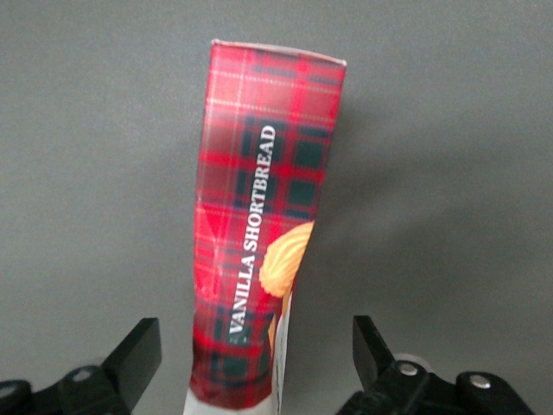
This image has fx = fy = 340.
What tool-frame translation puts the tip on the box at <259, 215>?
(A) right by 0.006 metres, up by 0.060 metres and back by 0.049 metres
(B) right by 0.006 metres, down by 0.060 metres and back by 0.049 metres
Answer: A
